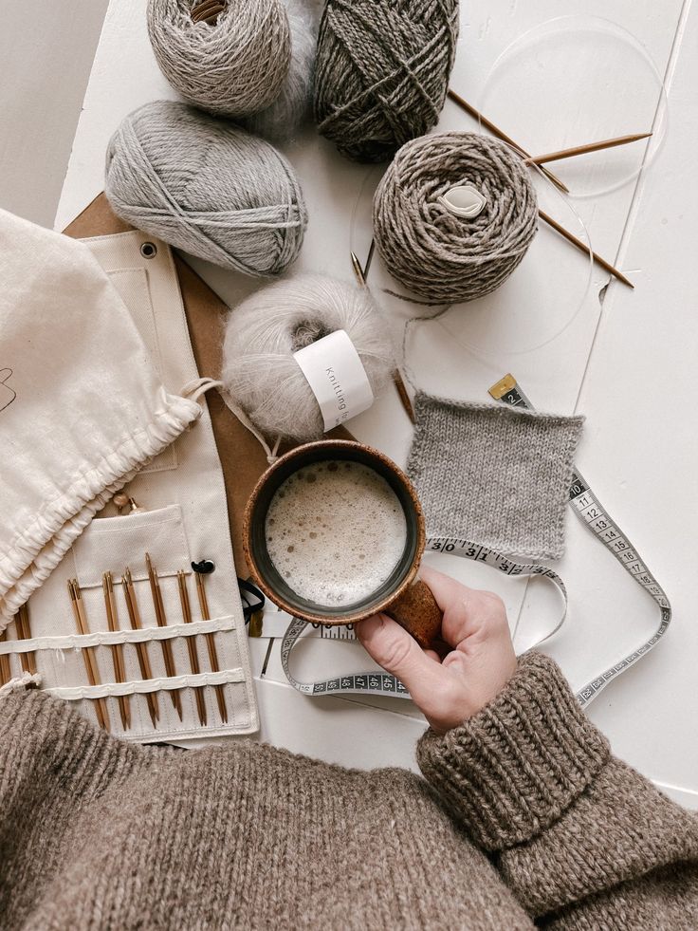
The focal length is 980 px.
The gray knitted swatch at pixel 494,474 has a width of 11 centimeters.
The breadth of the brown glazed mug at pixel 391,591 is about 10 centimeters.
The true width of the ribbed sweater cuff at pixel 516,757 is 9 centimeters.
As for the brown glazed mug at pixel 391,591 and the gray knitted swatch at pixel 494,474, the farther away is the gray knitted swatch.
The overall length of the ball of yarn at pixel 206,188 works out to 13 centimeters.
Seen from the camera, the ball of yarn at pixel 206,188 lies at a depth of 57 centimeters.
